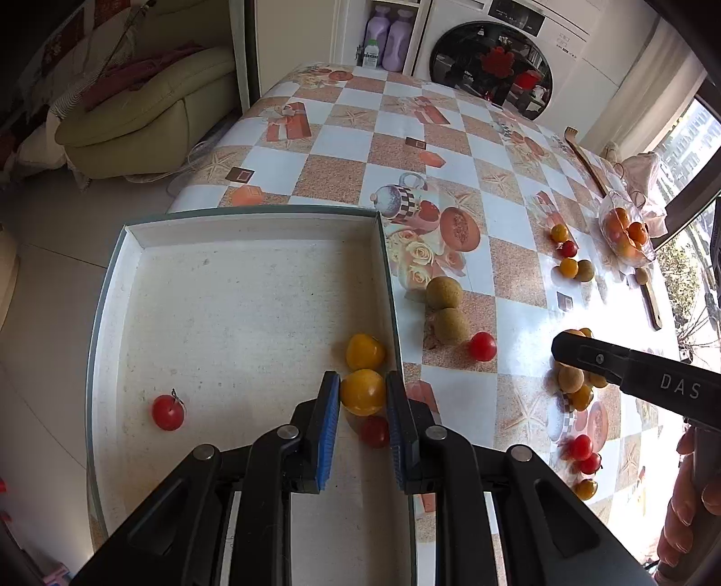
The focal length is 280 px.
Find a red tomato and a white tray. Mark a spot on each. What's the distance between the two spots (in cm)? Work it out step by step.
Red tomato: at (481, 346), depth ≈ 18.3 cm
White tray: at (234, 308), depth ≈ 18.1 cm
Gap in the image plane ≈ 17.7 cm
Depth gap = 18.3 - 18.1 = 0.2 cm
Total distance = √(gap in the image plane² + depth gap²) = √(17.7² + 0.2²) = 17.7 cm
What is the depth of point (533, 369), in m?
0.198
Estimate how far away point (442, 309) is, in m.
0.193
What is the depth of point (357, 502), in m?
0.145
